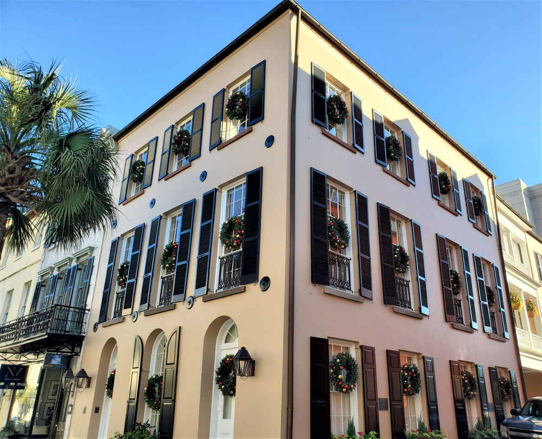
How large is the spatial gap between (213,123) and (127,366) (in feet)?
22.3

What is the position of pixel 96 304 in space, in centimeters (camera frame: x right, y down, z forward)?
(-552, 270, 1446)

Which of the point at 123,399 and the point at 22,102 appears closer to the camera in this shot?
the point at 22,102

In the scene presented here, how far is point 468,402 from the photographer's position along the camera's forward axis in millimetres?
12586

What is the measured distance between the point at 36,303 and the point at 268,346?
14119mm

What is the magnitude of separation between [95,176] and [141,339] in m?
4.39

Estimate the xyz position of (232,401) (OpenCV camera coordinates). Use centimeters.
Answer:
(-79, 376, 944)

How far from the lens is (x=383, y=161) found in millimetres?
12562

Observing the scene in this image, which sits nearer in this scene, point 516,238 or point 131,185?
point 131,185

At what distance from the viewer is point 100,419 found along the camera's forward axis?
12.9 metres

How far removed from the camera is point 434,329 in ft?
39.3

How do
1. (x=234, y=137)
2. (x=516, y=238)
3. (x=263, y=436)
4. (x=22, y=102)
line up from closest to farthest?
(x=263, y=436)
(x=22, y=102)
(x=234, y=137)
(x=516, y=238)

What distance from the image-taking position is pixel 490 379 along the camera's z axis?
13633 millimetres

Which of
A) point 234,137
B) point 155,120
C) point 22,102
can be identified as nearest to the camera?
point 22,102

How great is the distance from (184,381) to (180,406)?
51cm

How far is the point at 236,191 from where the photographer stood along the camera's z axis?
11.0m

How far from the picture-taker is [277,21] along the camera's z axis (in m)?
11.3

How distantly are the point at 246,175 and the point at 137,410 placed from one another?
6202mm

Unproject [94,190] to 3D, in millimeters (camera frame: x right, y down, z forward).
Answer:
(-3853, -633, 9977)

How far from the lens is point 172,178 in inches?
520

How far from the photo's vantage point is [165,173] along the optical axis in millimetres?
13492

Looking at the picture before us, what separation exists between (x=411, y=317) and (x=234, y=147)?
6026mm

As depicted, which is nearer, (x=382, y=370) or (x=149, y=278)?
(x=382, y=370)
